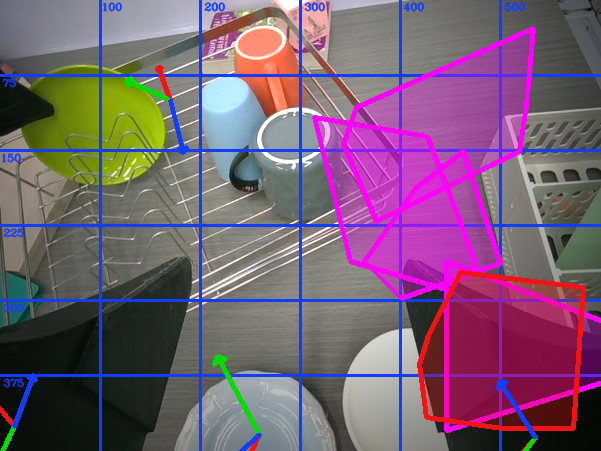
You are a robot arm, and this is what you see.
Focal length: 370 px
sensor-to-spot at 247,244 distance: 43.2 cm.
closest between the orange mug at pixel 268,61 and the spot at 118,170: The orange mug at pixel 268,61.
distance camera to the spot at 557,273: 28.1 cm.
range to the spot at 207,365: 37.9 cm.
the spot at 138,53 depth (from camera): 64.5 cm.
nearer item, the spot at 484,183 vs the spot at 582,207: The spot at 582,207.
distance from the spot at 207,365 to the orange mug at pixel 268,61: 32.5 cm.
